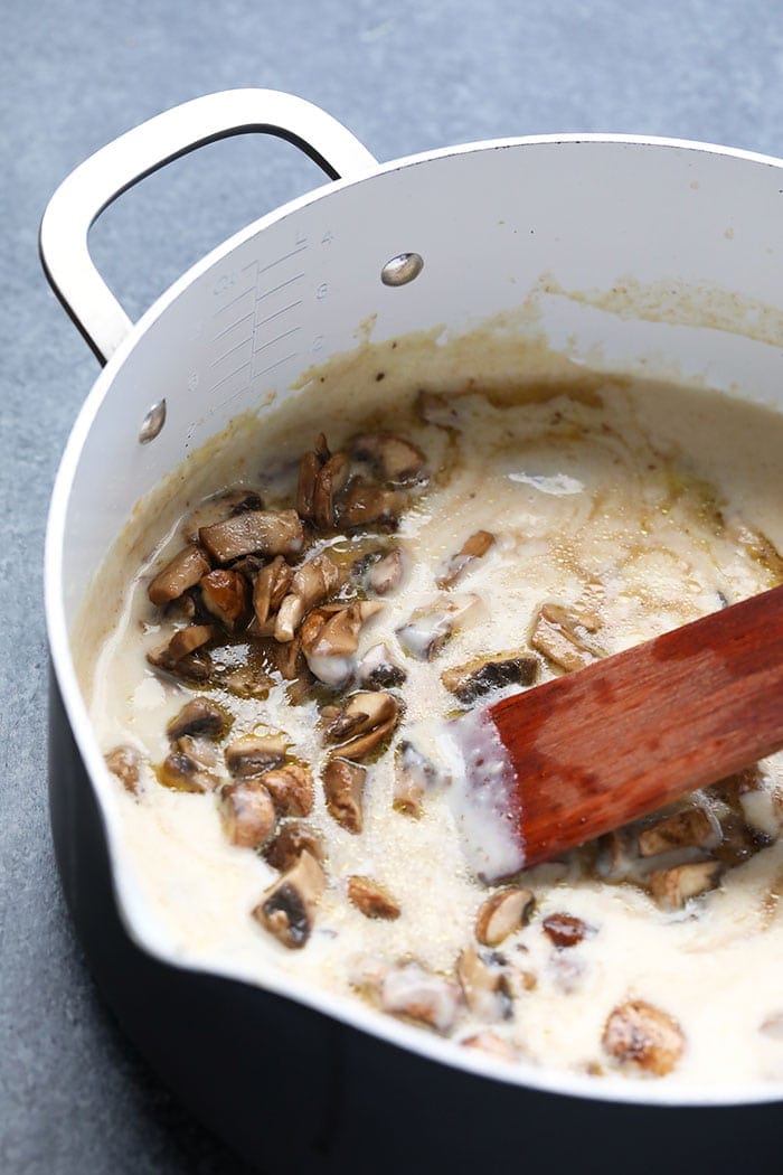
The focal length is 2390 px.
Quick one: depth of the sliced mushroom at (254, 535)?
A. 117 centimeters B. 196 centimeters C. 70 centimeters D. 42 centimeters
C
What depth would a depth sensor at the camera report for the pot handle at (151, 158)?
A. 37 centimeters B. 64 centimeters C. 193 centimeters D. 111 centimeters
B
Range to point (714, 489)?
A. 76 centimeters B. 112 centimeters C. 52 centimeters
A
What is the direct line distance between the sliced mushroom at (254, 535) and point (714, 489)?
A. 31 centimeters B. 15 centimeters
B
What's the depth to point (602, 880)?
A. 198 centimeters B. 66 centimeters C. 38 centimeters D. 114 centimeters
B
Would point (129, 591) be more than 39 centimeters from the camera in this shot?
A. No B. Yes
B
